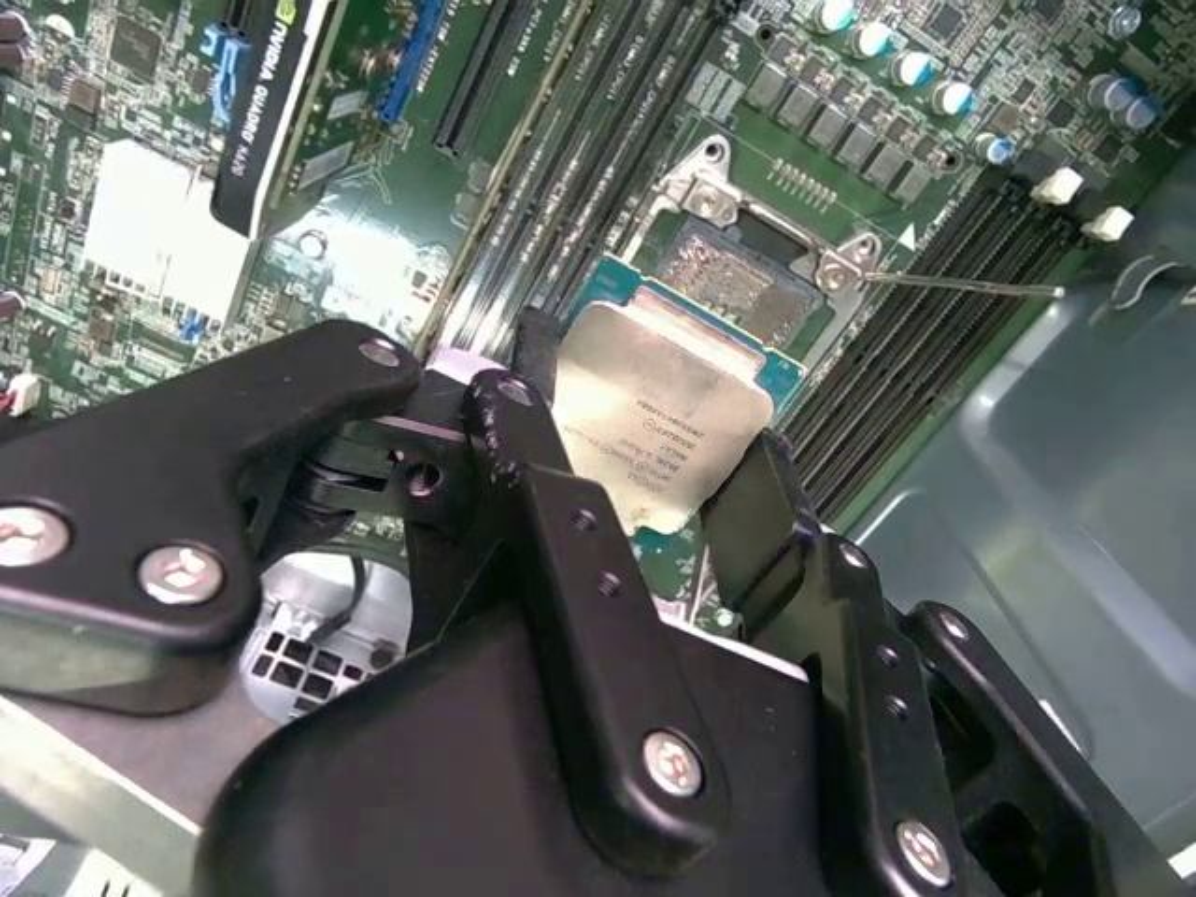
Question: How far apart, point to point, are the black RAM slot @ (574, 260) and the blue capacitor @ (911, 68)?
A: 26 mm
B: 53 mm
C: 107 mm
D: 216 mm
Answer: C: 107 mm

